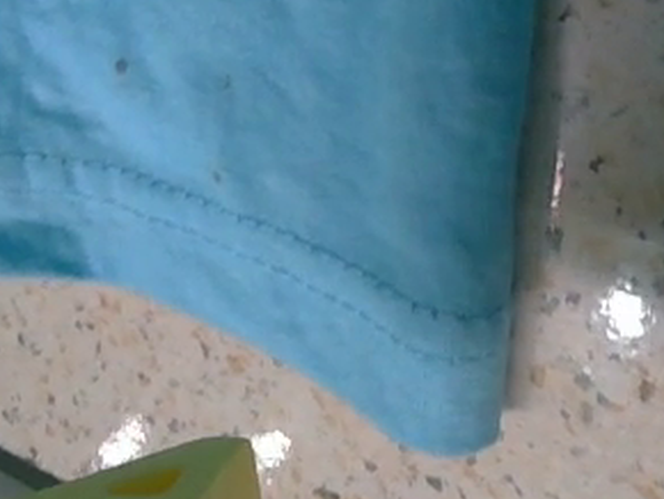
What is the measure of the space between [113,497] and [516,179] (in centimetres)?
5.9

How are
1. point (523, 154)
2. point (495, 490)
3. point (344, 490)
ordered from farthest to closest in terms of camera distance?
point (344, 490), point (495, 490), point (523, 154)

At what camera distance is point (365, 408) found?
13.7cm

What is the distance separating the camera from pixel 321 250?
0.13 metres

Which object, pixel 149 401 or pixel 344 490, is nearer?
pixel 344 490

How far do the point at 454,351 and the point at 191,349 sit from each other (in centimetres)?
6.0

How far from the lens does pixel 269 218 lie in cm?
13.4

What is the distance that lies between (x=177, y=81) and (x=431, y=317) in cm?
5.2

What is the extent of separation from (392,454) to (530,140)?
0.198ft

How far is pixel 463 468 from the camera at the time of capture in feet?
0.45

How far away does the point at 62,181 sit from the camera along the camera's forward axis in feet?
0.50

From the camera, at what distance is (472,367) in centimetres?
12.3

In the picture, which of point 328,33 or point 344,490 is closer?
point 328,33

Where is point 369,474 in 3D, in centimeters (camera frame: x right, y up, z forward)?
(0.7, -3.6, 15.1)

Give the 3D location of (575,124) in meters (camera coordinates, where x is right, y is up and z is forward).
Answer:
(0.029, 0.015, 0.104)

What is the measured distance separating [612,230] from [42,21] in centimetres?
9.5

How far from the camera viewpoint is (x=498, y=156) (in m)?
0.11

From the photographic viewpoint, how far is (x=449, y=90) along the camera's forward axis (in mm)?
109

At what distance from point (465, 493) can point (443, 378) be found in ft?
0.08

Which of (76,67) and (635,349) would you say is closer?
(635,349)

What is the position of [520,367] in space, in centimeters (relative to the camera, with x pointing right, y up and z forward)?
(2.6, -1.6, 12.4)

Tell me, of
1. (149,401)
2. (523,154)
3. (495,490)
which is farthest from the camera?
(149,401)

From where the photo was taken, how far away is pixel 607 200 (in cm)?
10.6
